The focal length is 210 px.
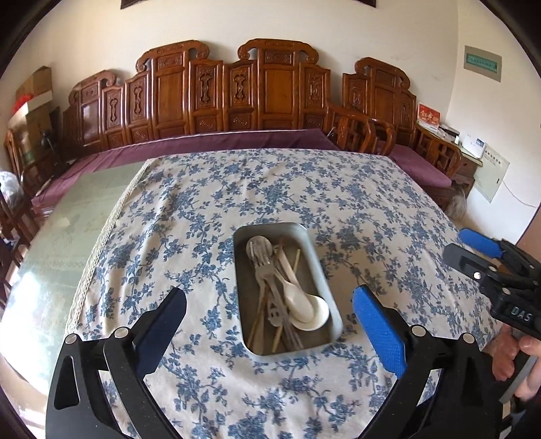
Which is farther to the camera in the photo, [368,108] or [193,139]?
[368,108]

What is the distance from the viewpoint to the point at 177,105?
1070 millimetres

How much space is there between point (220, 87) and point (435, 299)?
142.8cm

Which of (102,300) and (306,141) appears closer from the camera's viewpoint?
(102,300)

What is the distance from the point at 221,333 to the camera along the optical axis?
0.261 m

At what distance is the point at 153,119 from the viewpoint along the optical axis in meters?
1.080

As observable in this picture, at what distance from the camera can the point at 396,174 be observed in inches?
25.82

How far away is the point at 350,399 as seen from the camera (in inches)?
7.49

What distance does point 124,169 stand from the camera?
1.972ft

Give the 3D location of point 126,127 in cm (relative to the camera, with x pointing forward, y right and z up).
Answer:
(106.1, -99.7, 71.5)

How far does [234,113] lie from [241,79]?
239mm

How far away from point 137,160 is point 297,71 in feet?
3.624

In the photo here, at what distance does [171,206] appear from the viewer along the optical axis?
45.5cm

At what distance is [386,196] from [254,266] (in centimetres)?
45.3

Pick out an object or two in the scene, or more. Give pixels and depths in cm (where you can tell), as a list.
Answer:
- glass-topped table (68,216)
- metal fork (265,267): 31.8 cm
- grey metal tray (322,282): 28.0 cm
- floral tablecloth (237,189): 51.3 cm

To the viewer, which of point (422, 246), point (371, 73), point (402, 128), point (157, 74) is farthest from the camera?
point (402, 128)

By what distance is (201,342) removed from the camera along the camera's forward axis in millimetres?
246

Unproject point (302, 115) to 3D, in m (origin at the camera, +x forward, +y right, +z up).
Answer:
(1.207, 0.209, 0.746)
